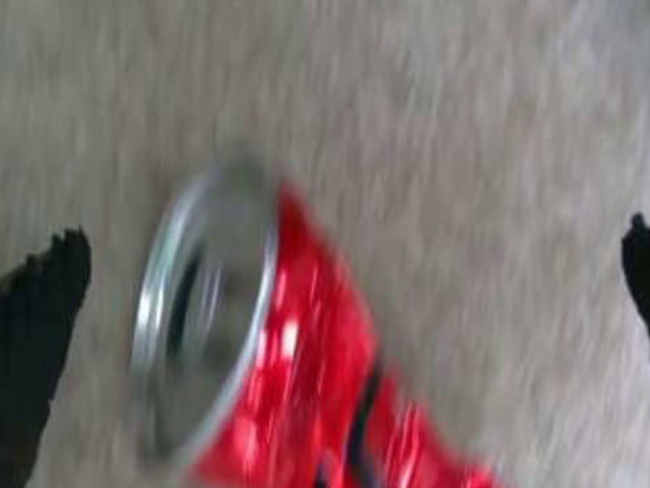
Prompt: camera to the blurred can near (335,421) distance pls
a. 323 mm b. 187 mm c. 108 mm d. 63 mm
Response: b

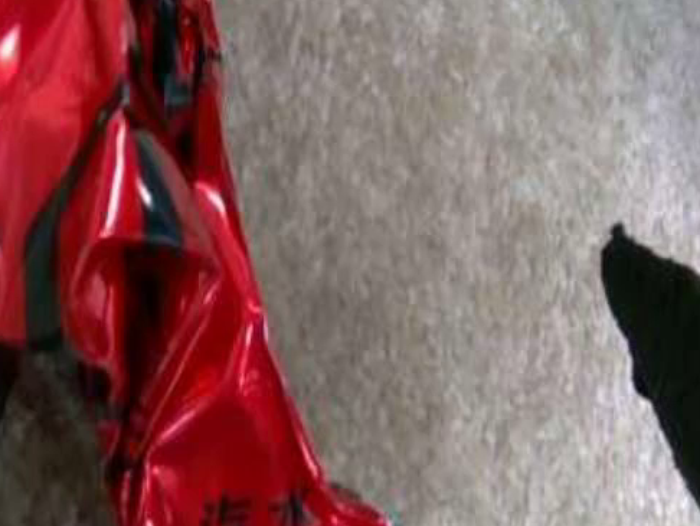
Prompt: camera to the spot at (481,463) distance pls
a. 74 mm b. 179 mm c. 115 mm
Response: b

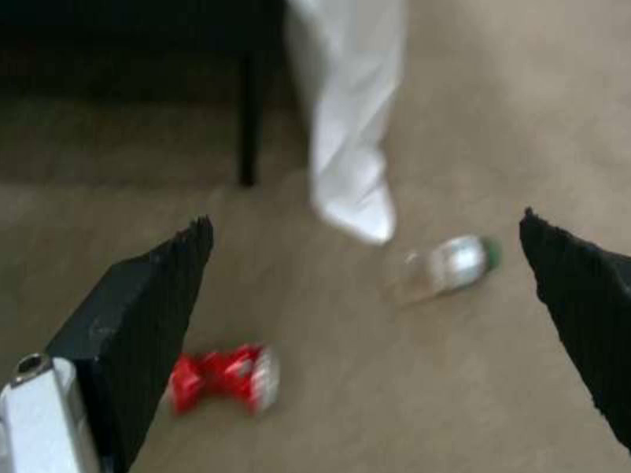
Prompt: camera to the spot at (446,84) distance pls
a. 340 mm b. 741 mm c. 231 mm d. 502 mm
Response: b

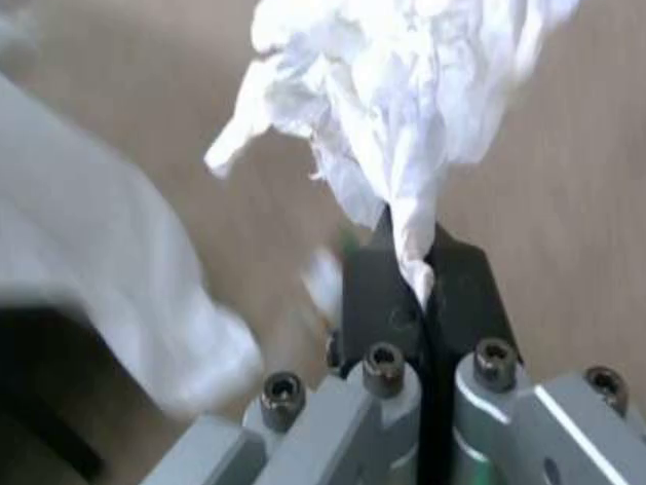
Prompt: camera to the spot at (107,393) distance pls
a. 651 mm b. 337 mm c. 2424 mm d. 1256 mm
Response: a

